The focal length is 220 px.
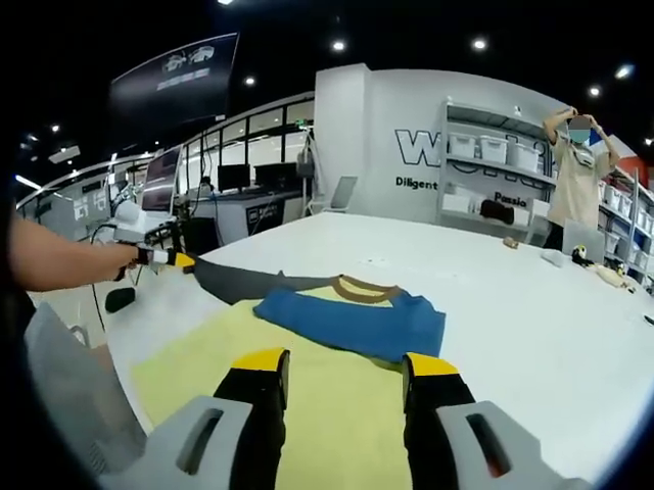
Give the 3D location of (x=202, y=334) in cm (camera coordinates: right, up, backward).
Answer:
(-21.4, -12.2, -27.5)

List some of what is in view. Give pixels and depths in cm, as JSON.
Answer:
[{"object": "garment", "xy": [296, 378], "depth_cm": 22.5}]

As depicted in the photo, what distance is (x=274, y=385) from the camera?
0.226ft

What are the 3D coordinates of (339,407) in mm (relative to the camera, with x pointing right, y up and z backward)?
(0, -161, -189)

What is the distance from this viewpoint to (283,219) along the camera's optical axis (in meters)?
2.570

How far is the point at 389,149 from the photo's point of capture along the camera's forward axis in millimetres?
2421

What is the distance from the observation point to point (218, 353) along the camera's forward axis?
24.5 cm

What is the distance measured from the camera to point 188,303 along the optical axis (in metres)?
0.348

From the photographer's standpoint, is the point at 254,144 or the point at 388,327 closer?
the point at 388,327

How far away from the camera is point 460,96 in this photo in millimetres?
1770

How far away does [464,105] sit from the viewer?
1414 millimetres

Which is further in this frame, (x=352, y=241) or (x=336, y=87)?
(x=336, y=87)

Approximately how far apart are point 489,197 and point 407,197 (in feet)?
3.510

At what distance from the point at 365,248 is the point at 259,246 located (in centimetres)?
34.0

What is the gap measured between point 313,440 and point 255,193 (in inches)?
98.42

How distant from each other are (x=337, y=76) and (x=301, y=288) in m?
2.952

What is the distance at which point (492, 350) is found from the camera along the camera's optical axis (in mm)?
245

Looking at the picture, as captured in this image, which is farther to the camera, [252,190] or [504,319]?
[252,190]
